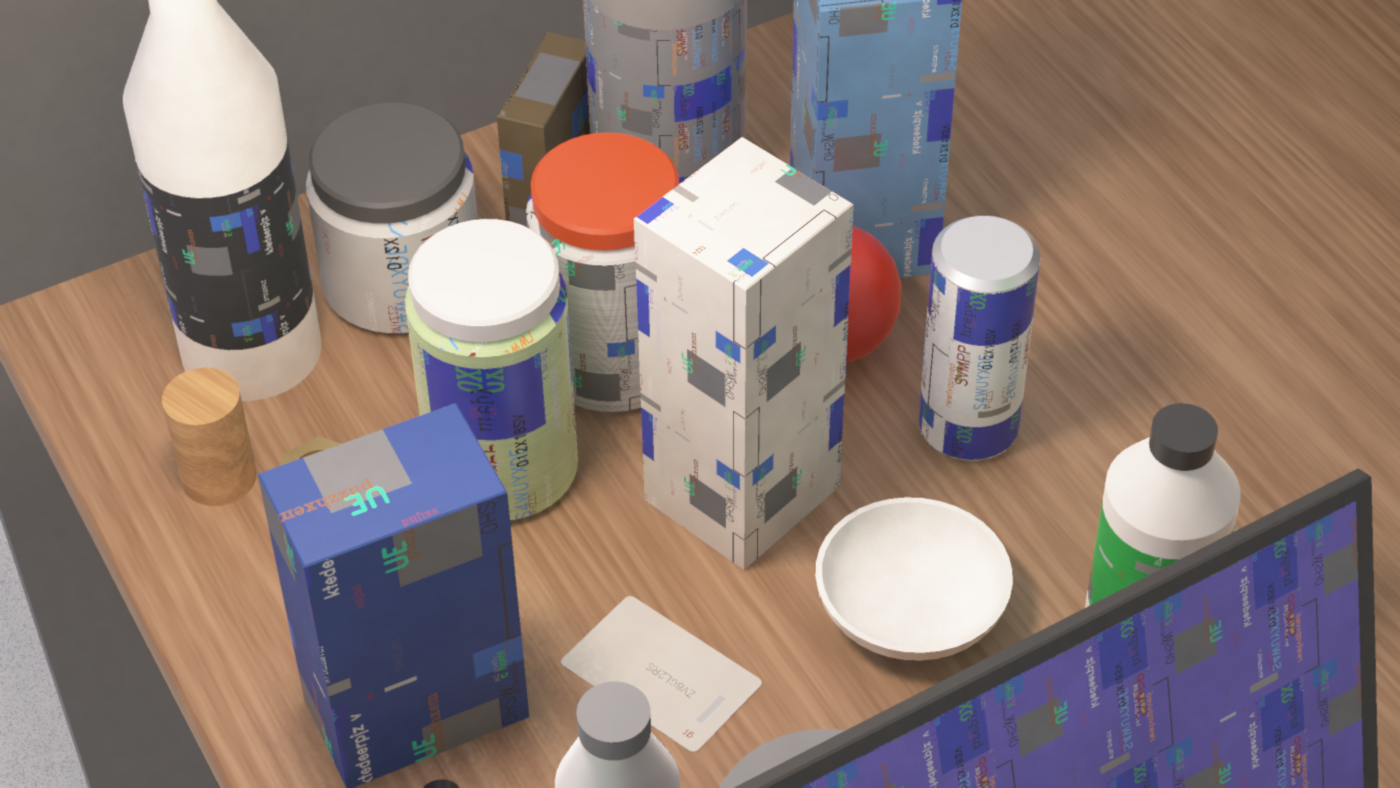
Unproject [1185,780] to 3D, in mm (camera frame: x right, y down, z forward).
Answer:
(203, 162, 1093)

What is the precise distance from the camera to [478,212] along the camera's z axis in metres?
1.50

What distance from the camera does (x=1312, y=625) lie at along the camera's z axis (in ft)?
3.58

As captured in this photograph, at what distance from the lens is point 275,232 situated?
1.33 m

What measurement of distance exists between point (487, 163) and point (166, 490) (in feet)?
0.96

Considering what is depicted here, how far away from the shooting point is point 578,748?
1074mm

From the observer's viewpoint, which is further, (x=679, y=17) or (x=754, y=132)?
(x=754, y=132)

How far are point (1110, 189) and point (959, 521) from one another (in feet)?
0.94

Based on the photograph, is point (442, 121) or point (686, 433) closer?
point (686, 433)

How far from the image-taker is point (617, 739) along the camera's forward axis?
41.29 inches

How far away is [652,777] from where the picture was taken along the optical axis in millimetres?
1074

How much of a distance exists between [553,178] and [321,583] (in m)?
0.29

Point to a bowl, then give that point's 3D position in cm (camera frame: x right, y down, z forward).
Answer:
(913, 578), at (10.7, 9.3, 130.9)

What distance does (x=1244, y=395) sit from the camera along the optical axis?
139.5 cm

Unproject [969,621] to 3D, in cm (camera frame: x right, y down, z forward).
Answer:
(13.3, 11.2, 128.8)

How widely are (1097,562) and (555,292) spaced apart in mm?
291

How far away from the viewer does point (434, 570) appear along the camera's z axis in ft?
3.76

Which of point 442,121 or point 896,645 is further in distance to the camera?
point 442,121
